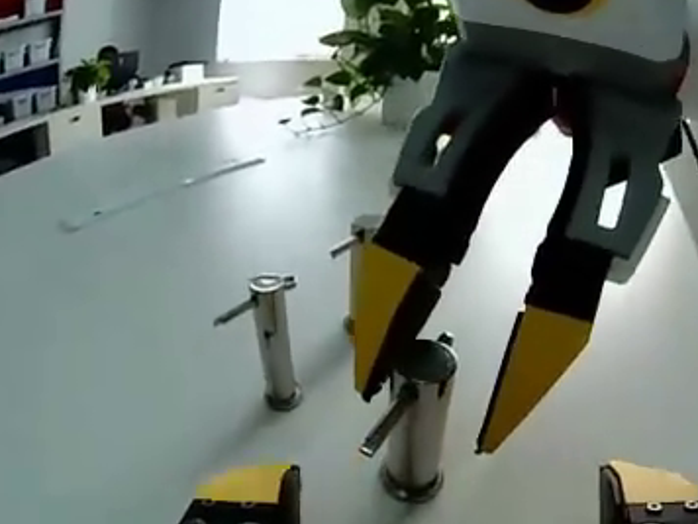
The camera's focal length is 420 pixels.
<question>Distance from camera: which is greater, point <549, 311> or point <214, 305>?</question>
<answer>Point <214, 305></answer>
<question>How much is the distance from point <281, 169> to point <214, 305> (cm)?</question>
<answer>Around 30.7 centimetres</answer>
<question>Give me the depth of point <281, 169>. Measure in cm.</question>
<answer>Around 52.8 centimetres</answer>
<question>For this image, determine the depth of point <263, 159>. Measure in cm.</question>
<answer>Around 57.4 centimetres</answer>
